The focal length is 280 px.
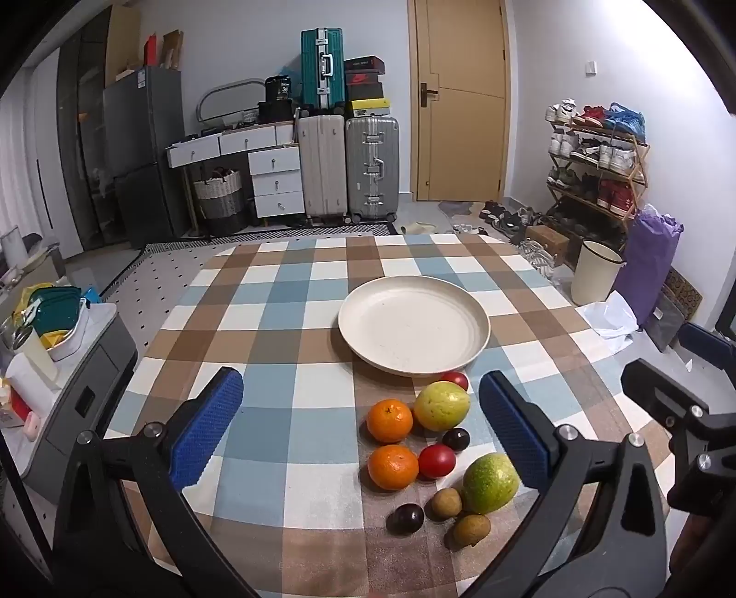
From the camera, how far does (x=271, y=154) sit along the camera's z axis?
6.059ft

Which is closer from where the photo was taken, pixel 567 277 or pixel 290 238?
pixel 567 277

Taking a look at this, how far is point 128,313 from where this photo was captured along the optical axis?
127.9 cm

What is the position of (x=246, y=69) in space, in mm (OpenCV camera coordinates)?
(-1059, -2038, 1892)

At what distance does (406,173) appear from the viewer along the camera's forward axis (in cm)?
278.0

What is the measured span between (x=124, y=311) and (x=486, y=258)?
1.877m

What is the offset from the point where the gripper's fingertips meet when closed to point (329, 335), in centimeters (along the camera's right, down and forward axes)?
(-4.5, 3.4, 28.3)

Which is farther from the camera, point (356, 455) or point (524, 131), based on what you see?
point (524, 131)

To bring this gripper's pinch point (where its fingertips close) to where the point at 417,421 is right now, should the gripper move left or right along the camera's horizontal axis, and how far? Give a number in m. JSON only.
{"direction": "right", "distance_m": 0.065}

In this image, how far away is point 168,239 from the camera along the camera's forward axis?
2.181m

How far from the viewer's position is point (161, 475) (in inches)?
1.76

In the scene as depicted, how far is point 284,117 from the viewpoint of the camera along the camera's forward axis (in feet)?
5.810

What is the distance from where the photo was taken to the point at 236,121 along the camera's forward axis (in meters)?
2.117

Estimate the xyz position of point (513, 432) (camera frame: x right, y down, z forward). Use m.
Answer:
(0.049, 0.046, 0.072)

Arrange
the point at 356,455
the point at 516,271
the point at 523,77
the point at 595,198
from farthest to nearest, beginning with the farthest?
the point at 523,77 > the point at 595,198 > the point at 516,271 > the point at 356,455

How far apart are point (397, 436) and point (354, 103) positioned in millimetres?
2133

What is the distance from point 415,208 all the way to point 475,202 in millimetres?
868

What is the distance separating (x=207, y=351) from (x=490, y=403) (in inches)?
15.98

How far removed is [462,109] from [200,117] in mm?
2653

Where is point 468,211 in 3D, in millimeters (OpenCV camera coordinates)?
(1079, -760, 2601)

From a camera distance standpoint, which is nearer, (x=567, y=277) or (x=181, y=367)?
(x=181, y=367)

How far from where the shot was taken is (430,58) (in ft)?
6.705

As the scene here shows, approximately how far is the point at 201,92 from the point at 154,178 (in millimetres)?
1000

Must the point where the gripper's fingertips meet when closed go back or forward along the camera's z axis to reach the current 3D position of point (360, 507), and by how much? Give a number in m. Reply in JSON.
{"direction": "forward", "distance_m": 0.074}

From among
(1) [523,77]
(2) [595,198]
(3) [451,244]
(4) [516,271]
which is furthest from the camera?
(1) [523,77]

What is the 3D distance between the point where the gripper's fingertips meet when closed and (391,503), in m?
0.186

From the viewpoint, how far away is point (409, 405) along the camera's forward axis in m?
0.308
